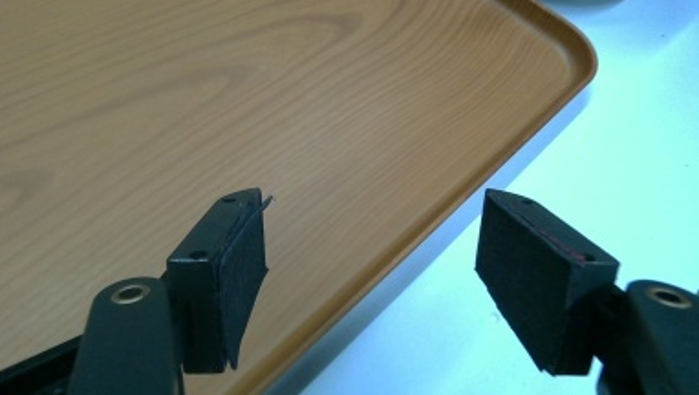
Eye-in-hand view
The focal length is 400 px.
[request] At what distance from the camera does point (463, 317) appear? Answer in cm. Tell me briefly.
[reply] From the lens, point (463, 317) is about 15.6 cm away.
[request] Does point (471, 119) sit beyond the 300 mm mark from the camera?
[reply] no
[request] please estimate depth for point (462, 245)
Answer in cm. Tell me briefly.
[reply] Point (462, 245) is at a depth of 17.2 cm.
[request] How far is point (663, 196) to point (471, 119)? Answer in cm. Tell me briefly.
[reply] The 3D distance between point (663, 196) and point (471, 119) comes to 10.2 cm.
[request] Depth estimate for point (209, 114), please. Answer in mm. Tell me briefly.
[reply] The distance from the camera to point (209, 114) is 183 mm.
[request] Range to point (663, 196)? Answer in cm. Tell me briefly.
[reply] Point (663, 196) lies at roughly 20.2 cm from the camera.
